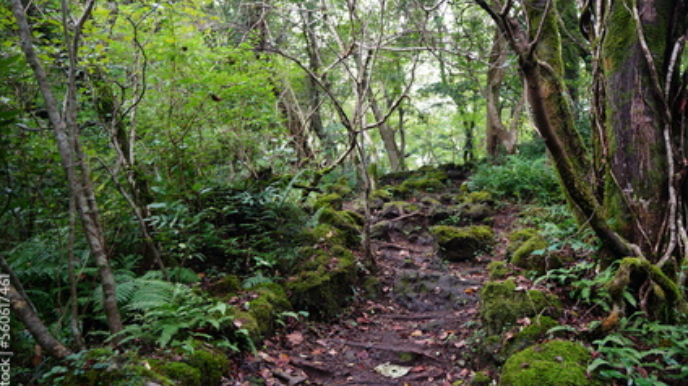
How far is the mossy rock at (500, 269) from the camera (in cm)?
521.1
